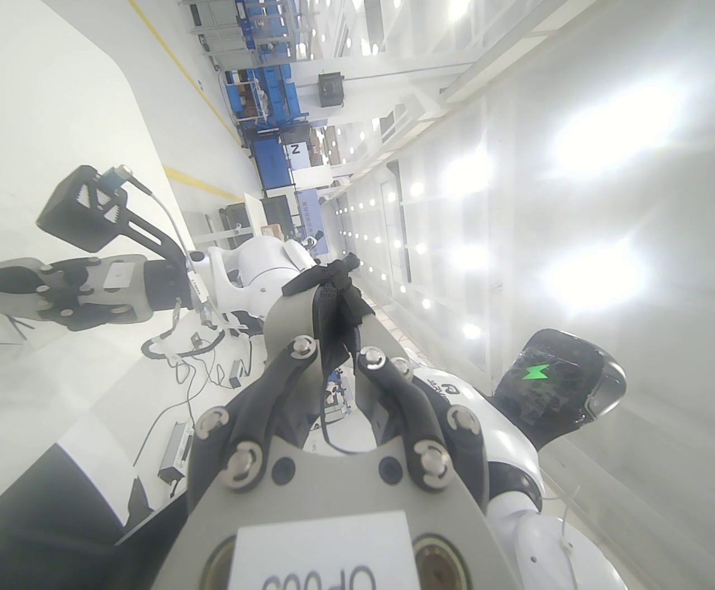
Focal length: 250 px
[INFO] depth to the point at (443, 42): 4.68 metres
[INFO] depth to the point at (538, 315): 3.95 metres
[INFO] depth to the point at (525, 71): 3.80 metres
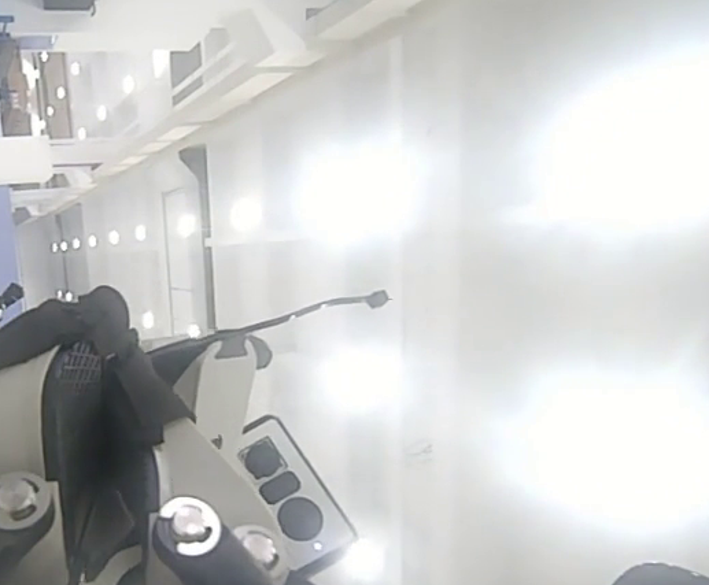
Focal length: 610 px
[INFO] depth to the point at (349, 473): 5.71 metres
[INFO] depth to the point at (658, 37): 4.56 metres
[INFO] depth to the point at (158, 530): 0.08 metres
